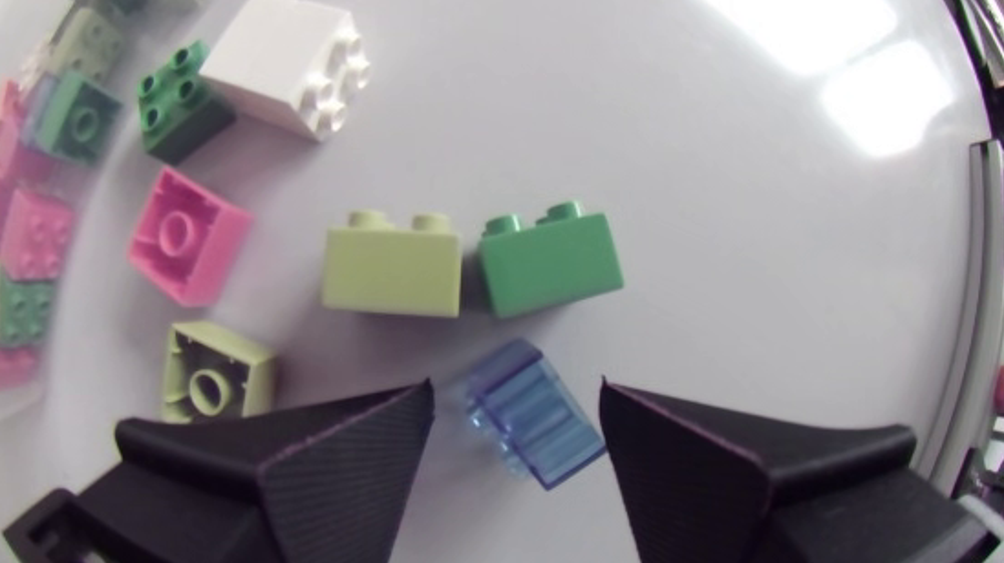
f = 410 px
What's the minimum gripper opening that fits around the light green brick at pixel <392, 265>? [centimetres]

2.0 cm.

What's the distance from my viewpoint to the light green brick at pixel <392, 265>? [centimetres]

9.0 cm.

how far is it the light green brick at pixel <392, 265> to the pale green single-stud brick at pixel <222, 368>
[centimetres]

6.1 cm.

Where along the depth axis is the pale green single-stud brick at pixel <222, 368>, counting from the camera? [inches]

3.7 in.

